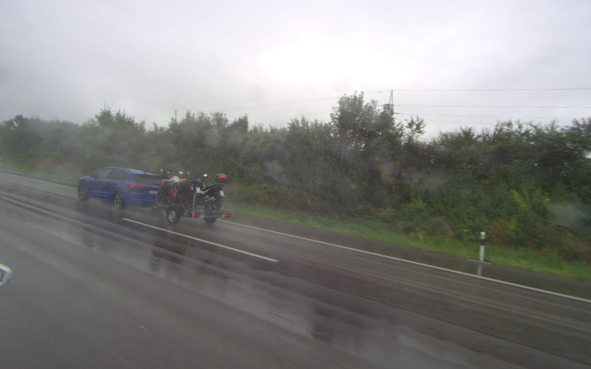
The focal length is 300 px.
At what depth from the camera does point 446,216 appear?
16030mm

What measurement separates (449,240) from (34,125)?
57457 mm

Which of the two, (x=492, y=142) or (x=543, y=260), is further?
(x=492, y=142)

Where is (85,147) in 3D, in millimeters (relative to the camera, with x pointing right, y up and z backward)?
(-26702, 5520, -38351)

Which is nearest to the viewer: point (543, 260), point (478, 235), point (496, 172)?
point (543, 260)

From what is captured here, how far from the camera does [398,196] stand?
705 inches

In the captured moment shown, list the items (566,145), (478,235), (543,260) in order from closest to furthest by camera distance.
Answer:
(543,260) → (478,235) → (566,145)

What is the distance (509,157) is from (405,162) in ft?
18.5

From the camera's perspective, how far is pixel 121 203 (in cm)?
1136

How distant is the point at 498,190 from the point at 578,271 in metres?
5.31

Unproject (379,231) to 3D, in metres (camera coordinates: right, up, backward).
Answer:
(4.20, -1.90, -15.51)

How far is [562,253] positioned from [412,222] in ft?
19.8

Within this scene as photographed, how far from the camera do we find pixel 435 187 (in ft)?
56.3

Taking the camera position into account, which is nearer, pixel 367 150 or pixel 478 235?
pixel 478 235

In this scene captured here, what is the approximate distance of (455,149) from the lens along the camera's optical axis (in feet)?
61.7

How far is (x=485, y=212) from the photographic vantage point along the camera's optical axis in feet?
48.4

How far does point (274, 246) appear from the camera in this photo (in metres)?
8.08

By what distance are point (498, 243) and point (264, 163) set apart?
55.8 ft

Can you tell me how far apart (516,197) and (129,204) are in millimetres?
17557

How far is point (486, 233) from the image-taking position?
1149 cm

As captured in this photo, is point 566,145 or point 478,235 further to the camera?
point 566,145

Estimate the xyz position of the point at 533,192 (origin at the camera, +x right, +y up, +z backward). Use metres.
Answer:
(11.92, 0.02, -15.27)

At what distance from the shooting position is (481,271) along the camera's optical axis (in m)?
13.7
